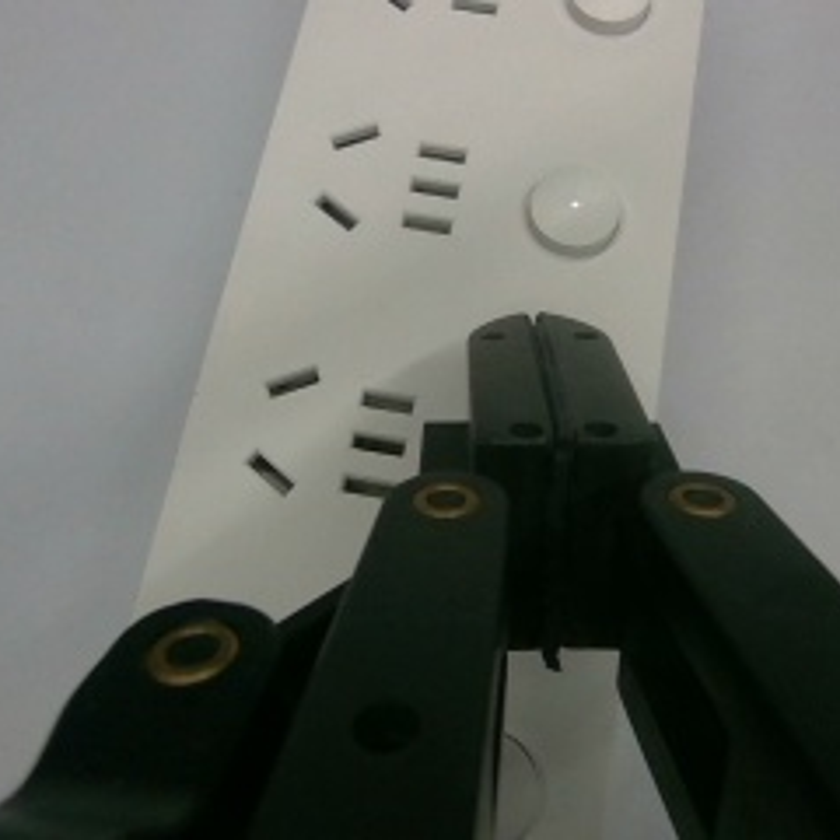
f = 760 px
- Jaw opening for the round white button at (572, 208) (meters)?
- Roughly 0.015 m.
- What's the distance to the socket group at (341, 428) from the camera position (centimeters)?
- Roughly 11.5 cm.
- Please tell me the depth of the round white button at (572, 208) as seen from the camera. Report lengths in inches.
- Roughly 4.9 in.
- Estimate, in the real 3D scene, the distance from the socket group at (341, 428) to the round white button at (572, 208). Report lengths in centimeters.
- Roughly 5.2 cm.
